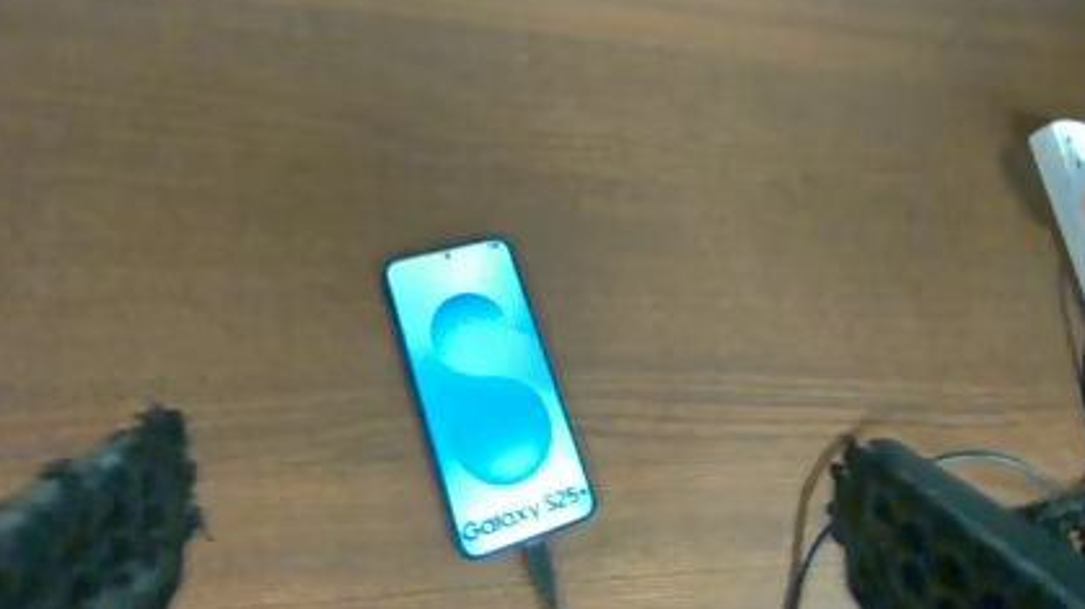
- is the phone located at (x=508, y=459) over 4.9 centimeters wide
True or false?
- true
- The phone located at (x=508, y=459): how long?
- 15.7 centimeters
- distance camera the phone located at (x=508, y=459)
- 43.4 centimeters
